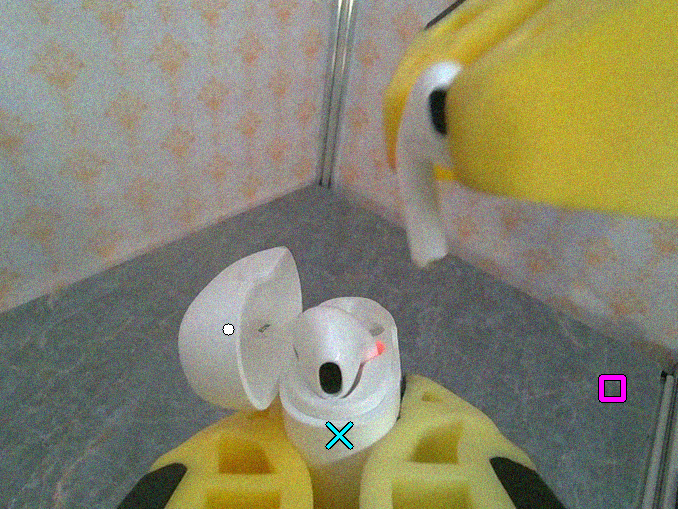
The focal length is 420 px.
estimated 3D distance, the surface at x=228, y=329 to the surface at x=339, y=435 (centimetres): 2.3
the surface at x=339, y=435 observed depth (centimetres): 6.3
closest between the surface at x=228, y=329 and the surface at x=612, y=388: surface at x=228, y=329
